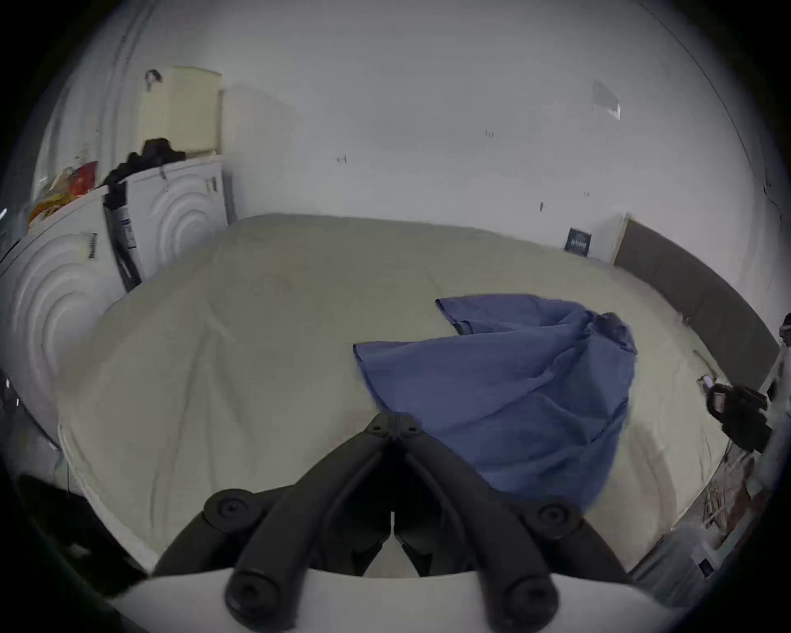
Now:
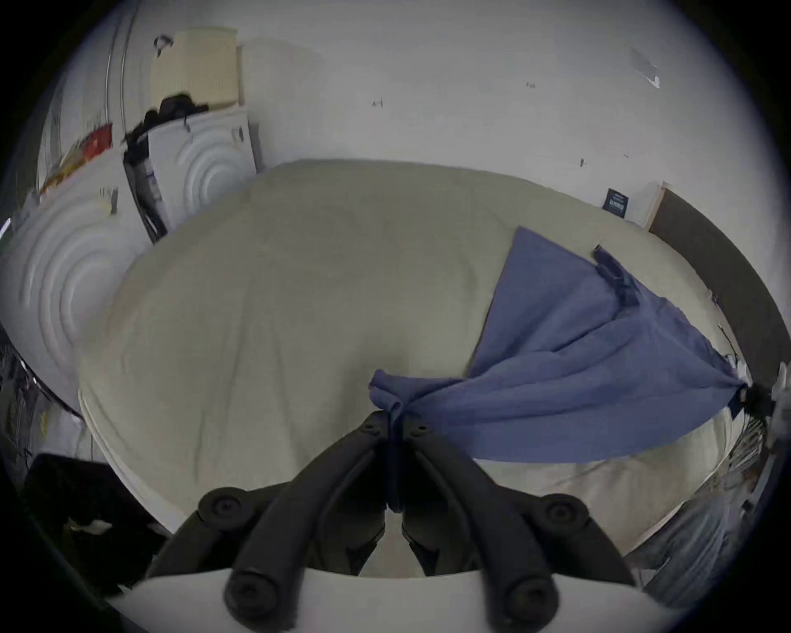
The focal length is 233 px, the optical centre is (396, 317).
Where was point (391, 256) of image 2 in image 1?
[320, 335]
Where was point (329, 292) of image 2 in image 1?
[259, 373]
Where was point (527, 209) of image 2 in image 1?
[477, 266]
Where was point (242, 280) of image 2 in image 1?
[191, 352]
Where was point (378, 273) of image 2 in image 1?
[304, 354]
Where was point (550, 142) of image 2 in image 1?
[509, 189]
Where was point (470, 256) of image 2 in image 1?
[397, 332]
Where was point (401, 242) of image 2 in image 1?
[333, 318]
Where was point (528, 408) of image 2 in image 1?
hidden
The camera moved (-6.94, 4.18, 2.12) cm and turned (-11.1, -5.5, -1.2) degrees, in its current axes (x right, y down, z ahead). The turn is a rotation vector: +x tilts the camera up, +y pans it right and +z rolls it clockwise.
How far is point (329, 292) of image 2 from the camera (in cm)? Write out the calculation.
Same point in image 1: (259, 373)
Lens distortion: too large to triangulate
Depth ≈ 25.0 cm
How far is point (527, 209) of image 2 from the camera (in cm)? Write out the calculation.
Same point in image 1: (477, 266)
Lens distortion: too large to triangulate
Depth ≈ 49.6 cm
